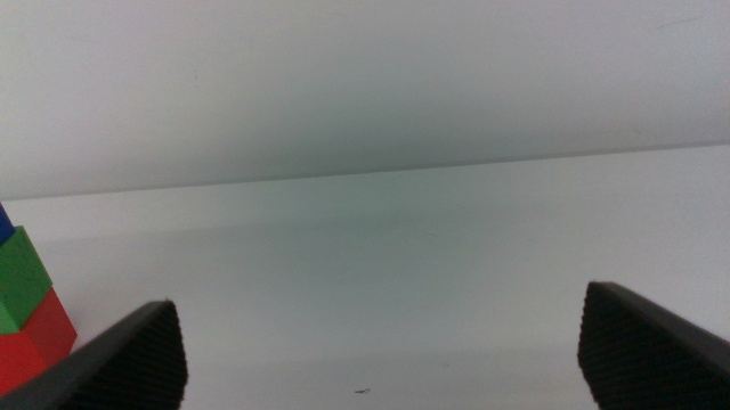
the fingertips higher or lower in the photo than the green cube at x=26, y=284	Lower.
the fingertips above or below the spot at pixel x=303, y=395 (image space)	Above.
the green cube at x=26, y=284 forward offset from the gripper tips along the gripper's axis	20.5cm.
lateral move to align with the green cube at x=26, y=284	Left: 23.3cm.
